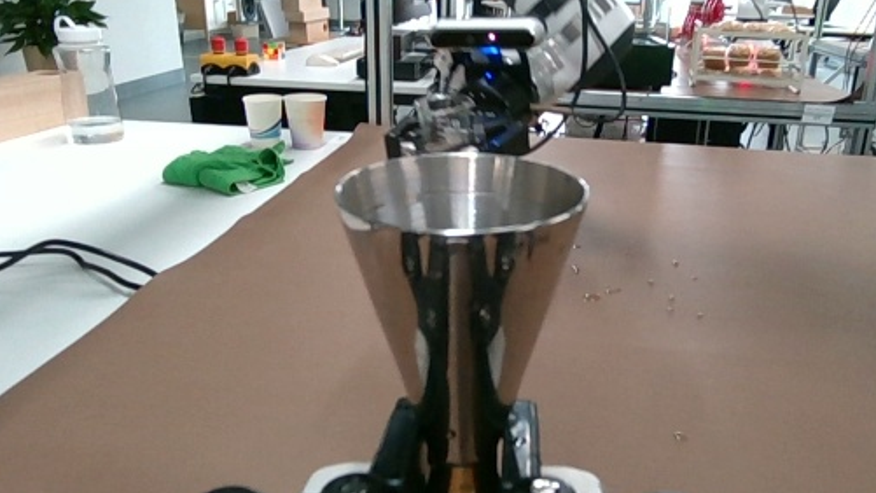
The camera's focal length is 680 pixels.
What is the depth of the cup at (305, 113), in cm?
117.1
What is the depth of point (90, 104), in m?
1.18
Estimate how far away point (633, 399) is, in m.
0.50
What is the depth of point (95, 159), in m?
1.07
